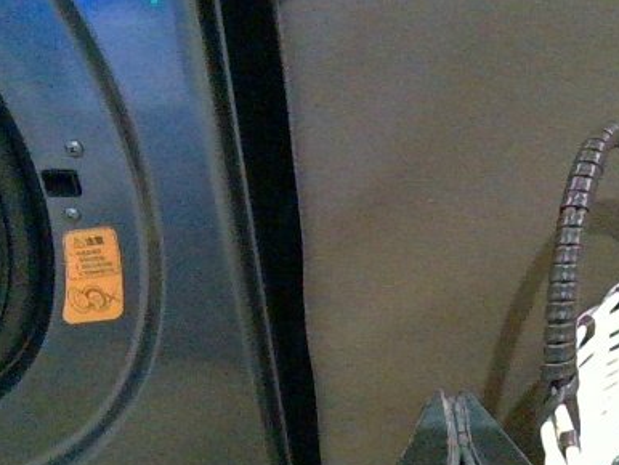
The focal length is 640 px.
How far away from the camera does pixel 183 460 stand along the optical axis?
42.9 cm

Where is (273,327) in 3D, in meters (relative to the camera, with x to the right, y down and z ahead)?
(-0.022, 0.059, 0.394)

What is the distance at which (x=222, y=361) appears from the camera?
384 mm

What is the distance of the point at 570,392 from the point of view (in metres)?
0.207

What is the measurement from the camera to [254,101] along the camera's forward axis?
33.7 cm

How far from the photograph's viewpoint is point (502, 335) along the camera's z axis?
36.8cm

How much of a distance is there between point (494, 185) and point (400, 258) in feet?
0.223

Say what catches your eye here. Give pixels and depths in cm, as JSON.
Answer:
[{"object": "machine", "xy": [111, 191], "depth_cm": 34.6}]

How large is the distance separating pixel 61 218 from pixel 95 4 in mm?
119

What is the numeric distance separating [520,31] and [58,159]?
0.777ft

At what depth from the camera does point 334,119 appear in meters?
0.326

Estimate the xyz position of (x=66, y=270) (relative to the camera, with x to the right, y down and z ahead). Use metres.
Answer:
(-0.137, 0.022, 0.378)

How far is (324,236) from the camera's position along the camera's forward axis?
0.363 metres

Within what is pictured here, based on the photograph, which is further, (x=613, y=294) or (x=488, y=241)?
(x=488, y=241)

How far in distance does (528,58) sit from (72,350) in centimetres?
31.2

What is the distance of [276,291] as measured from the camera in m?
0.389

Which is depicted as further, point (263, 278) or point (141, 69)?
point (263, 278)
